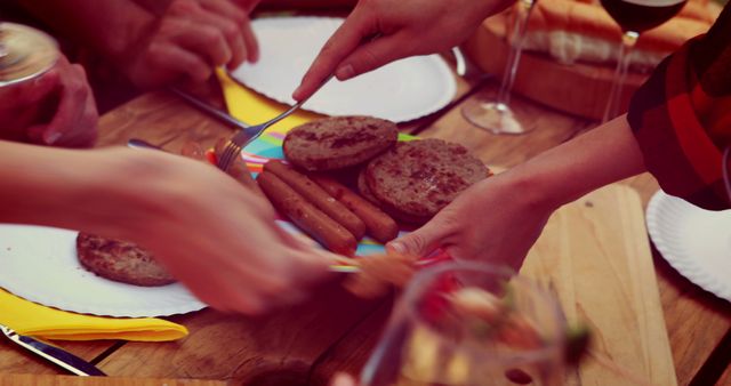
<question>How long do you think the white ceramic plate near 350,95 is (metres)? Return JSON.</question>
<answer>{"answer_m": 0.226}</answer>
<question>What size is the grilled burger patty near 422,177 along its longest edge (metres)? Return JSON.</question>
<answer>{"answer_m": 0.102}</answer>
